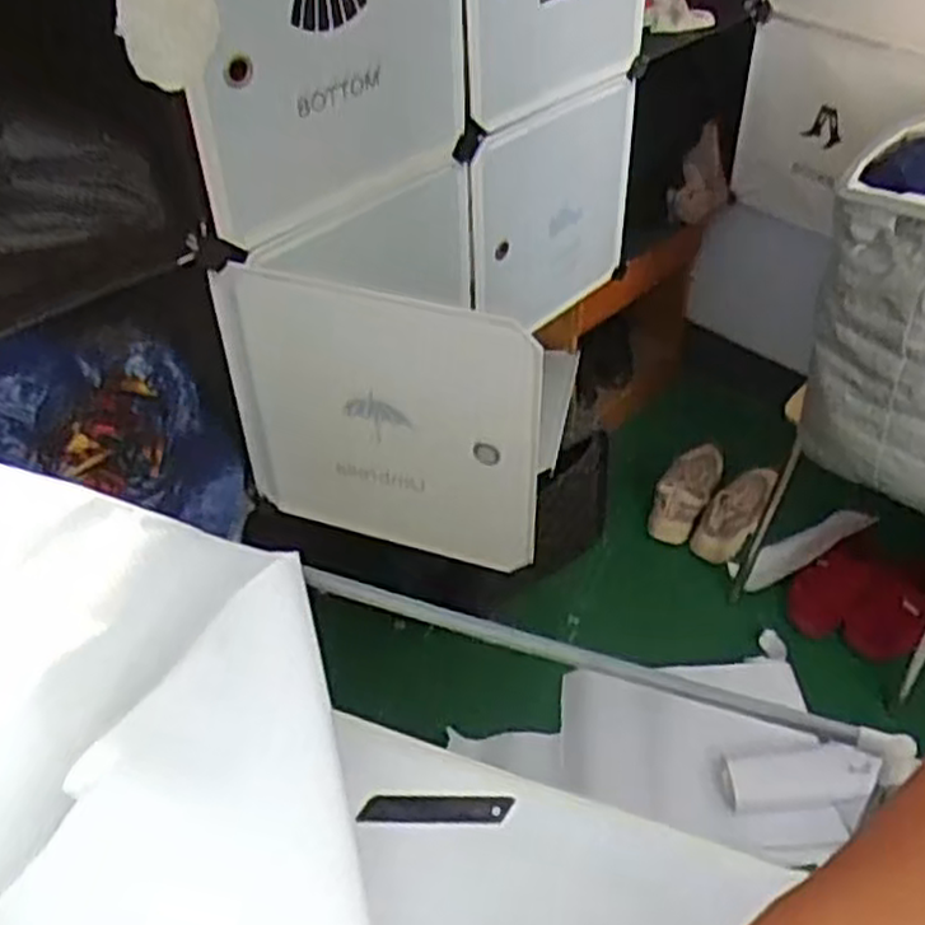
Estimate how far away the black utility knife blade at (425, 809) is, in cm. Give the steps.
Edges: (359, 810), (511, 810)
Physical size ~ 10.0 cm
Size in the image = 511 - 359 = 152 px
Focal length ~ 900 px
Distance from the camera = focal length * physical size / size in the image = 900 * 10.0 / 152 = 59.2 cm
